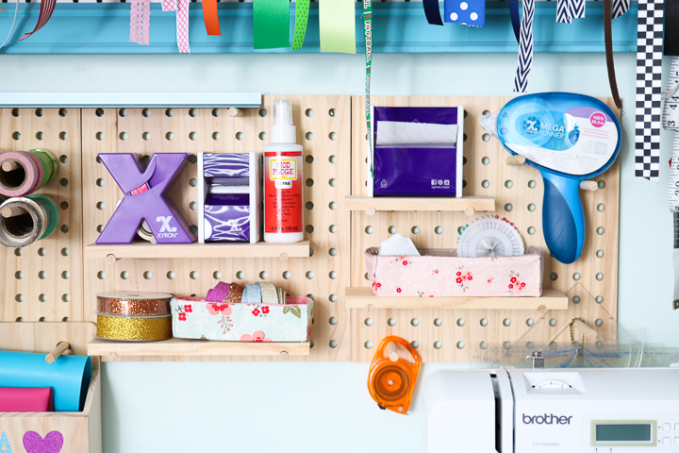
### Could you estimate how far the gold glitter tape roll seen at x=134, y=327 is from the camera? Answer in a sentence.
Looking through the camera, the gold glitter tape roll seen at x=134, y=327 is about 80.8cm away.

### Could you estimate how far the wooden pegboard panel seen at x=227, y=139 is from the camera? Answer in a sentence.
Measured from the camera, the wooden pegboard panel seen at x=227, y=139 is 85.6cm away.

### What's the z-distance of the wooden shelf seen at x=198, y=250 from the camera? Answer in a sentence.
By my estimate, the wooden shelf seen at x=198, y=250 is 79.0cm from the camera.

